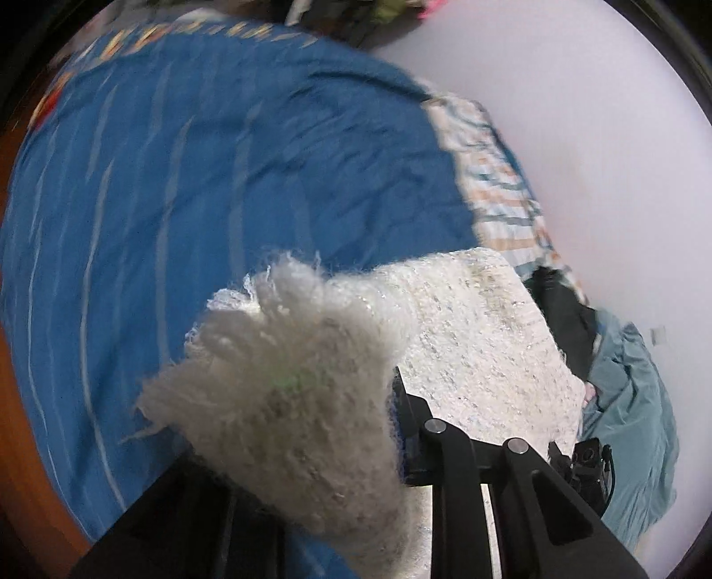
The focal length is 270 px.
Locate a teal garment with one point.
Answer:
[631,400]

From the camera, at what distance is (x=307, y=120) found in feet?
0.940

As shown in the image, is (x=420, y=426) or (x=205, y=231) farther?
(x=205, y=231)

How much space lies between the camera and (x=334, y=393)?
0.261 feet

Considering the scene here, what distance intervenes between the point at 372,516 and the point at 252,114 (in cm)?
35.8

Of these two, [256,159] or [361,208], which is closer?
[256,159]

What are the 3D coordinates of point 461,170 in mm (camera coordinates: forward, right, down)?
(525, 225, -311)

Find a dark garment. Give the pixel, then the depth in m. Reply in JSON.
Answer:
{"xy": [565, 320], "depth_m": 0.424}

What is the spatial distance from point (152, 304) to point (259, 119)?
23.6 cm

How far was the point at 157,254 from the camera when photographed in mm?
155

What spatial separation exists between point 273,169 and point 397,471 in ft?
0.880

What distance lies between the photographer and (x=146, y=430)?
0.377 ft

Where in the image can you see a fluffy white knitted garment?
(466, 338)

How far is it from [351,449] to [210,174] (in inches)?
9.43

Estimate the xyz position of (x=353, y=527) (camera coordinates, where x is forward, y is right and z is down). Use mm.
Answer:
(64, -2, 67)

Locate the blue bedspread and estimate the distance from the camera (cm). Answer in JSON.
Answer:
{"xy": [200, 179], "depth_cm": 18.7}

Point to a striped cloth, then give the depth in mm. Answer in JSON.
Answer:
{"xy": [498, 179], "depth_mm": 670}

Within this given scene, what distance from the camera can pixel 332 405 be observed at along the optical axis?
0.077 metres

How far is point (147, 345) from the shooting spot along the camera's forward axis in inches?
5.41

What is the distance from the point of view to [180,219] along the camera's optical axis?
171 millimetres

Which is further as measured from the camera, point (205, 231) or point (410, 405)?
point (205, 231)

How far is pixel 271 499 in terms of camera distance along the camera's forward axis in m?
0.061
